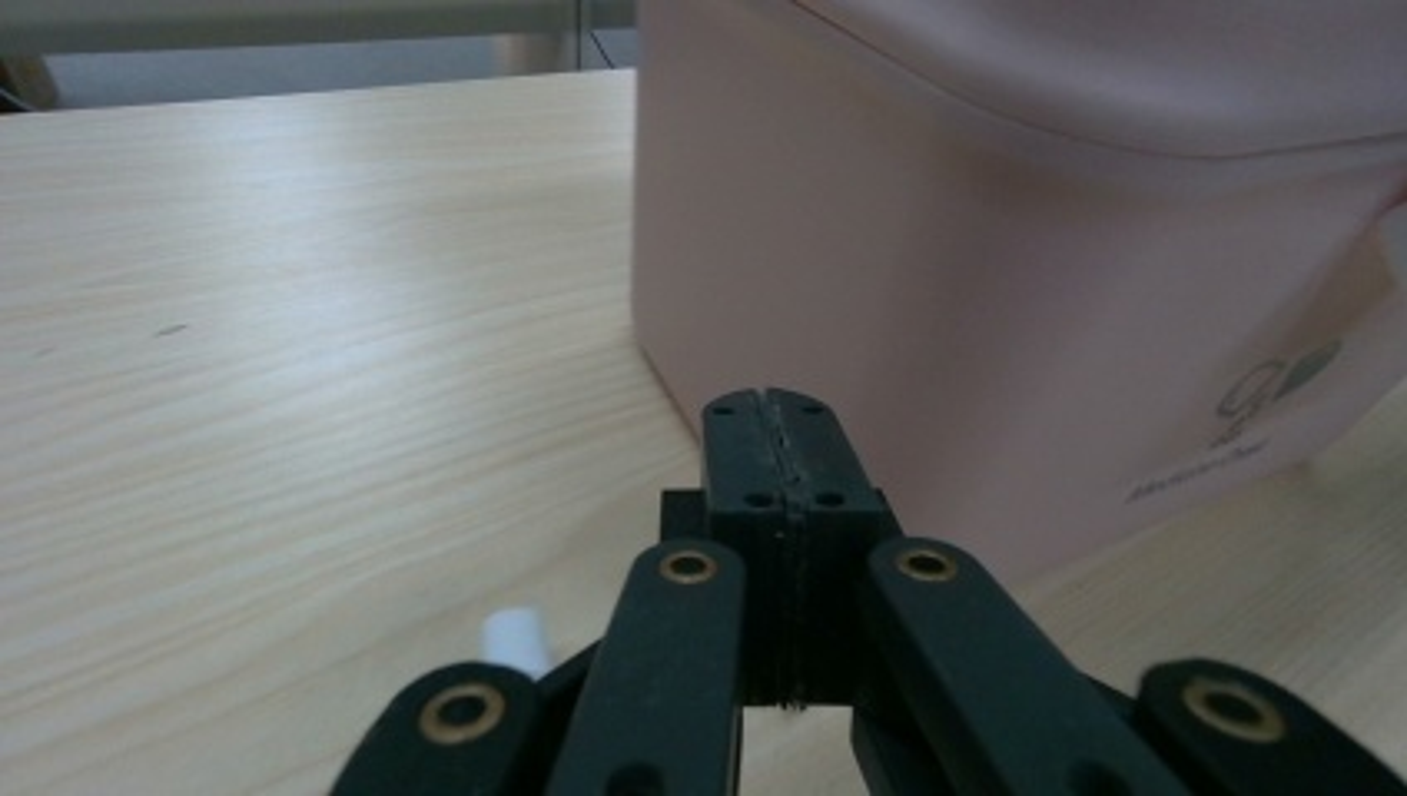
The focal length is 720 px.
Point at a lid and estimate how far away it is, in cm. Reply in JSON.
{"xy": [1189, 77], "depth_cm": 8.1}
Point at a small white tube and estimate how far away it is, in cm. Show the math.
Position in the image: (509, 638)
Endpoints: (482, 643), (545, 643)
Apparent span = 545 - 482 = 63 px
Physical span ≈ 1.3 cm
Depth = focal length · physical span / apparent span = 720 · 1.3 / 63 = 14.9 cm
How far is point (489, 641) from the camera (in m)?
0.15
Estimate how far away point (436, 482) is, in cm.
20.0
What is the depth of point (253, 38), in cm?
129.5
